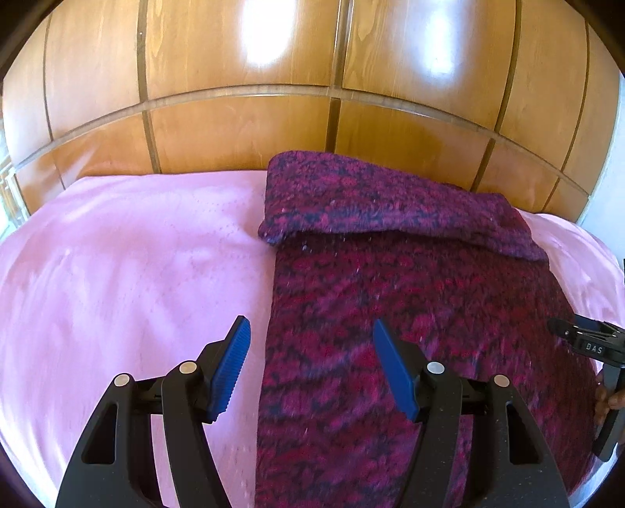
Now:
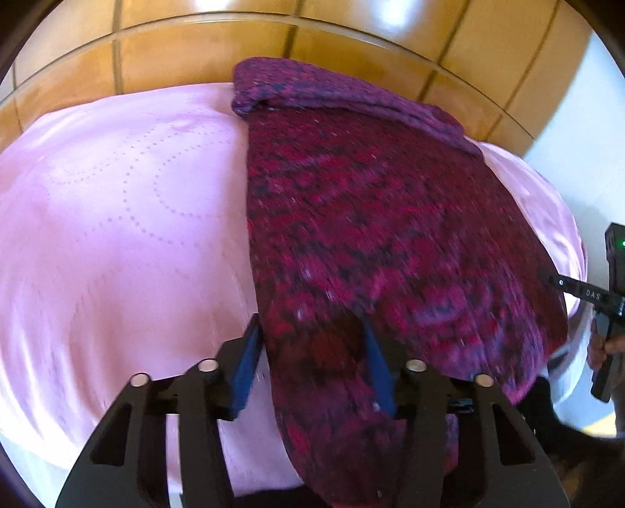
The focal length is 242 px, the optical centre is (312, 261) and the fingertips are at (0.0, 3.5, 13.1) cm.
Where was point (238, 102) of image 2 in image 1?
[265, 233]
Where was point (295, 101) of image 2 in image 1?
[333, 230]
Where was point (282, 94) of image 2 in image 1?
[316, 226]
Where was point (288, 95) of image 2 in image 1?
[323, 226]
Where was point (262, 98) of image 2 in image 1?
[293, 230]
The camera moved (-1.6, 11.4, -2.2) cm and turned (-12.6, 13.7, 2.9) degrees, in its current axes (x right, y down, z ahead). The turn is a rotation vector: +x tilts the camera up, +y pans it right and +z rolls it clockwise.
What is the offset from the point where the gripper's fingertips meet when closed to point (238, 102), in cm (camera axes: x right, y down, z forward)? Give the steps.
Match in image 1: (265, 233)
Lens distortion: too large to triangulate
Depth by eye ≈ 22.9 cm
Right of the camera ≈ -8.6 cm
Down from the camera ≈ -18.5 cm
Offset = (right, down, depth) - fingertips = (-8.6, -18.5, 22.9) - (0.0, 3.5, 13.1) = (-8.6, -22.0, 9.8) cm
If I closed now, would that point be between the fingertips? no
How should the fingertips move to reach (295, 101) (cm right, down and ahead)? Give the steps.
Match in image 1: (333, 230)
Lens distortion: too large to triangulate
Depth by eye ≈ 24.2 cm
Right of the camera ≈ -2.0 cm
Down from the camera ≈ -19.0 cm
Offset = (right, down, depth) - fingertips = (-2.0, -19.0, 24.2) - (0.0, 3.5, 13.1) = (-2.0, -22.5, 11.1) cm
If I closed now, would that point be between the fingertips? no
